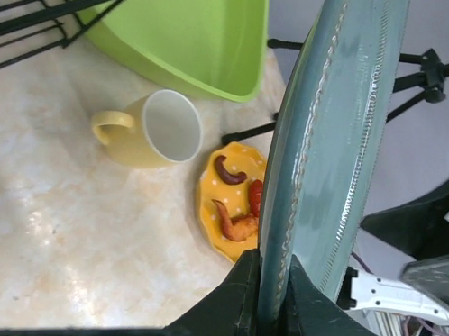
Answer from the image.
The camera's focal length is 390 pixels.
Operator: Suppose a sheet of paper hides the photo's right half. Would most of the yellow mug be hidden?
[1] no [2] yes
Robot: [1]
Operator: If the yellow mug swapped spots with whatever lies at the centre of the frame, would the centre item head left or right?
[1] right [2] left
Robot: [2]
